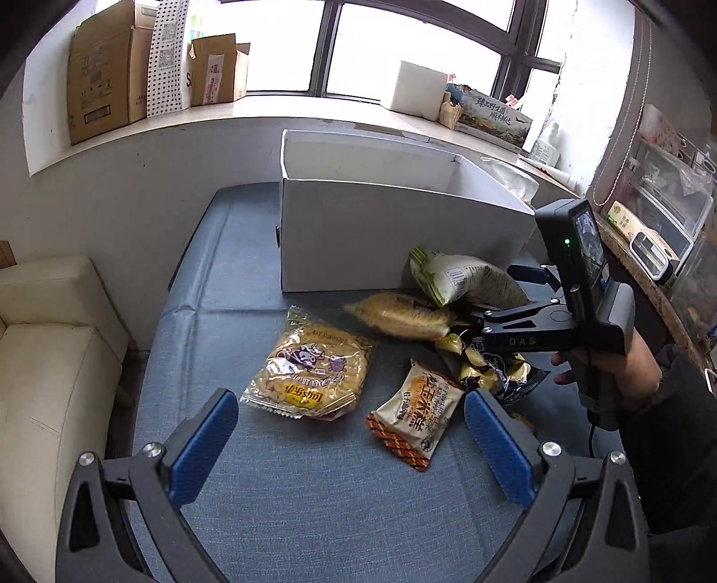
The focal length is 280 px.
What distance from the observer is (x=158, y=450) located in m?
0.061

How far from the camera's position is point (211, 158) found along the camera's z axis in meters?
0.379

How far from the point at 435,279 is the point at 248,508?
231mm

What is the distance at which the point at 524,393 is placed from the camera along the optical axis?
203mm

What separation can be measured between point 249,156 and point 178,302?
302 mm

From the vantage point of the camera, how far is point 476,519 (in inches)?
5.87

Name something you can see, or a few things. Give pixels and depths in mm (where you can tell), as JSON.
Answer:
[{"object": "window sill", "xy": [278, 110]}, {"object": "small orange-and-white snack packet", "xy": [415, 415], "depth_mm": 188}, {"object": "blue tablecloth", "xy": [314, 502], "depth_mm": 150}]

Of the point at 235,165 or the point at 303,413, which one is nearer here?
the point at 303,413

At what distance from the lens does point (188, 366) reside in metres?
0.197

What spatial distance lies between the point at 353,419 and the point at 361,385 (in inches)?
1.05

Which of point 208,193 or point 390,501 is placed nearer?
point 390,501

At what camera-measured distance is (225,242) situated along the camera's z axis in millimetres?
312

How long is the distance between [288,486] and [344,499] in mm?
39

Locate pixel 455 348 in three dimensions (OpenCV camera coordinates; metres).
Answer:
(0.086, 0.032, 0.221)

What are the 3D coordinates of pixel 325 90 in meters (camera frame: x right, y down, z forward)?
(-0.099, -0.764, 0.728)

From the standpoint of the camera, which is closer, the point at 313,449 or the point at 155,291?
the point at 313,449

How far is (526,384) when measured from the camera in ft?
0.662

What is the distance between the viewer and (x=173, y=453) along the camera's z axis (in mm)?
62
